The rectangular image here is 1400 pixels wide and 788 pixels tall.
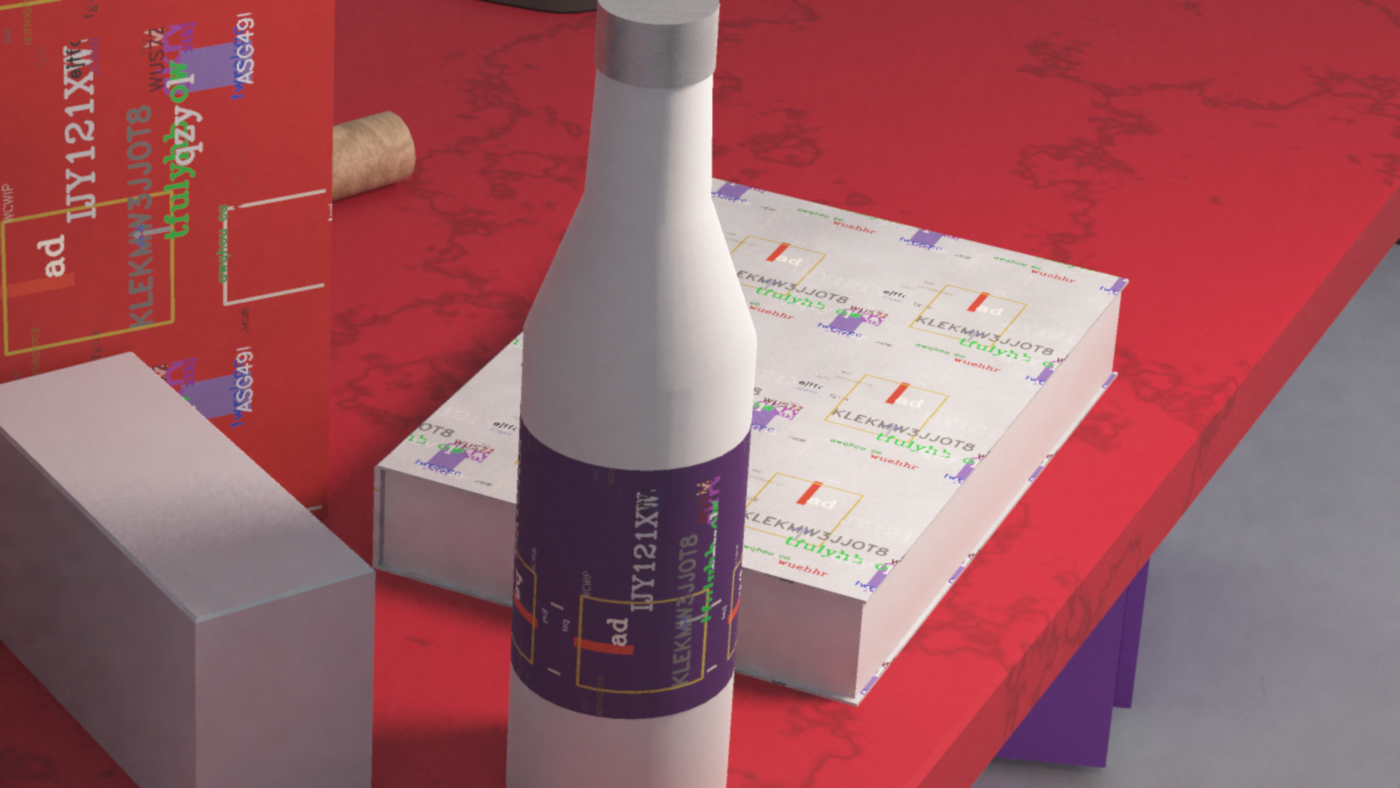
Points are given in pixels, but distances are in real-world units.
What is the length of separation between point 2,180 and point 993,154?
46.7 centimetres

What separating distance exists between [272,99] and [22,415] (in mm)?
113

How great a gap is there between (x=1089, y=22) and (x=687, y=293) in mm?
602

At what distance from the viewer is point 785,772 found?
1.13 meters

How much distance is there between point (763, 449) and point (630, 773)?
16.0 centimetres

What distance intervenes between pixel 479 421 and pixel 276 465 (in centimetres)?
6.1

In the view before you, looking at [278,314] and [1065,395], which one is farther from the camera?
[1065,395]

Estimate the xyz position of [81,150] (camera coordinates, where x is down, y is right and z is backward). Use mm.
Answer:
(-67, -171, -1138)

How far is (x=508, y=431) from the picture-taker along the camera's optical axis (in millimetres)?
1219

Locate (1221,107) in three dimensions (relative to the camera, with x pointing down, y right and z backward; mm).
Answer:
(-107, 194, -1536)

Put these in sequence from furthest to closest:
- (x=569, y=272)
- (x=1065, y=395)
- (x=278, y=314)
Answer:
(x=1065, y=395) → (x=278, y=314) → (x=569, y=272)

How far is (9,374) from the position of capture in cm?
115.9

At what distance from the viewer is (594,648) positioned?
3.505 ft

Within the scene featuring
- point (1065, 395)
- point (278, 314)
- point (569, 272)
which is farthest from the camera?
point (1065, 395)

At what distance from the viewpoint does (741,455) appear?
1060 mm

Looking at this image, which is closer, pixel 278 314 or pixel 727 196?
pixel 278 314

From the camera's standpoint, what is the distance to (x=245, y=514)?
3.601 feet

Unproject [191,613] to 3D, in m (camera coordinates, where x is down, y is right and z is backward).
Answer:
(0.056, -0.130, -1.053)

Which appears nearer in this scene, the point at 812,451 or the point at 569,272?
the point at 569,272

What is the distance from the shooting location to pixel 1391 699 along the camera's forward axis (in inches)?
99.72

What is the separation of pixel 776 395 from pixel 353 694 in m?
0.21

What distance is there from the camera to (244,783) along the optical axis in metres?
1.08

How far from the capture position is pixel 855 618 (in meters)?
1.15
